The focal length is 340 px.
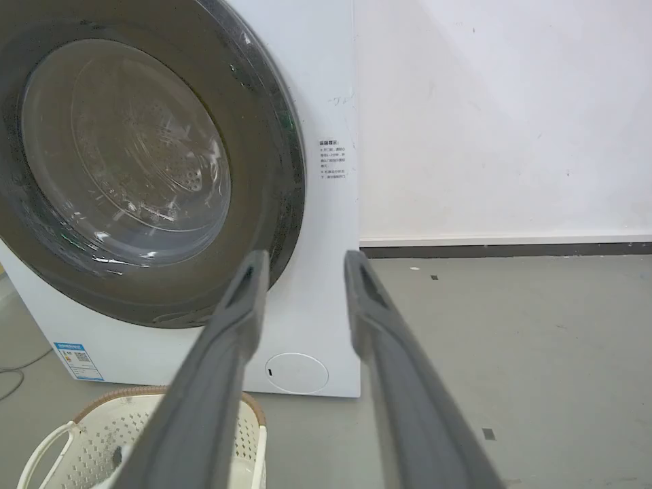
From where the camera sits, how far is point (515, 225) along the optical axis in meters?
0.984

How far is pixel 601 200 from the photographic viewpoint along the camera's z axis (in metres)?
0.939

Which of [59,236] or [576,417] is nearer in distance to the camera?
[59,236]

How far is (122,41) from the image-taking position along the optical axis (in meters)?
0.332

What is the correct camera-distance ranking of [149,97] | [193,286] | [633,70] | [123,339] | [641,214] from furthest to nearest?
[641,214] > [633,70] > [123,339] > [193,286] > [149,97]

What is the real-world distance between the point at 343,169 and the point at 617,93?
0.831 meters

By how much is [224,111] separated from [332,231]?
0.197 metres

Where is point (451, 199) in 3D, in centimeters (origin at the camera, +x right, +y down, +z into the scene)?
(35.0, -12.6, 95.3)

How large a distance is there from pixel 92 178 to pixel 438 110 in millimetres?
767

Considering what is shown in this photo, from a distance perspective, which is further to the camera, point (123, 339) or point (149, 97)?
point (123, 339)

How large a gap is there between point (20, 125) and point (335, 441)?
684 mm

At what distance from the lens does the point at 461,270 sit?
1002 millimetres

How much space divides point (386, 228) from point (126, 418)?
78.3 centimetres

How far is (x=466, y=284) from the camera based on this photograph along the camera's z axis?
0.944m

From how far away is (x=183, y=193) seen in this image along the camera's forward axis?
1.576 ft

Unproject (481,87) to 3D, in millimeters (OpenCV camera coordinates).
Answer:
(372, -374, 810)

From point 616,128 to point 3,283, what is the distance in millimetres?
1851

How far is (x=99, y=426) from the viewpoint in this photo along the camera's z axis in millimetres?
487

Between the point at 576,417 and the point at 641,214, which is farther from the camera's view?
the point at 641,214

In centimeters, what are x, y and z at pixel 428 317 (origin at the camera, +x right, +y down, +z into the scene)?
(25.0, 17.9, 83.7)

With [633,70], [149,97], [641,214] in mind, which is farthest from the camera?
[641,214]

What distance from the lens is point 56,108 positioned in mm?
414

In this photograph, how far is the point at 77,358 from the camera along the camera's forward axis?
62.7 cm
